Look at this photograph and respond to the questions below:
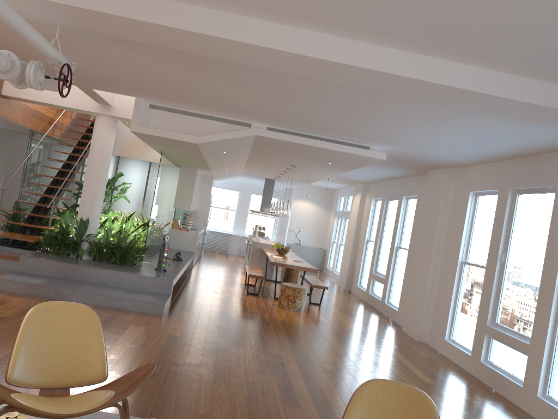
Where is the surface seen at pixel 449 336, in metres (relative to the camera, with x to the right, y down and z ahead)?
(2.41, 1.80, 6.82)

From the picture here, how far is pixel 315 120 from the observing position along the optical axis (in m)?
5.75

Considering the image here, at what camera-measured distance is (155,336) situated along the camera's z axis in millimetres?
5242

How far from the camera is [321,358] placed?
18.1 ft

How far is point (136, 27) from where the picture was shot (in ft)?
11.0

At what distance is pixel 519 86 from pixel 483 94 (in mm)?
265

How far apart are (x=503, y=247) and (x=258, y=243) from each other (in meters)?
6.47

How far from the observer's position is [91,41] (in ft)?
13.6

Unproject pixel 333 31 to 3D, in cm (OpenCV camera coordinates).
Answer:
(37, -120, 326)

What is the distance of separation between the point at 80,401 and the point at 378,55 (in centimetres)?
284

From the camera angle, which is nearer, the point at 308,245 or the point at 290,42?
the point at 290,42

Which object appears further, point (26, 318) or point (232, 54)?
point (232, 54)

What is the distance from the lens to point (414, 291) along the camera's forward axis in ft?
25.8

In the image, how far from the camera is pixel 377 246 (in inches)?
416

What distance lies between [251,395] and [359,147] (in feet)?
12.7

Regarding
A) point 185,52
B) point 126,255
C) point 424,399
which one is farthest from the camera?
point 126,255

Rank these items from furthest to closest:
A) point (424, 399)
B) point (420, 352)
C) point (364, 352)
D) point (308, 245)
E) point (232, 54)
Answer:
point (308, 245), point (420, 352), point (364, 352), point (232, 54), point (424, 399)

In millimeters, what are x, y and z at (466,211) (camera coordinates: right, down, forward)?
(2663, 27, 6856)

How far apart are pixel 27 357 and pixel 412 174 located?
294 inches

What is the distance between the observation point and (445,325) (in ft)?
22.6

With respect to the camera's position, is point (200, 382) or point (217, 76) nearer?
point (200, 382)

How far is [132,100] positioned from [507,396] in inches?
249

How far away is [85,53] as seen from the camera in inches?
180
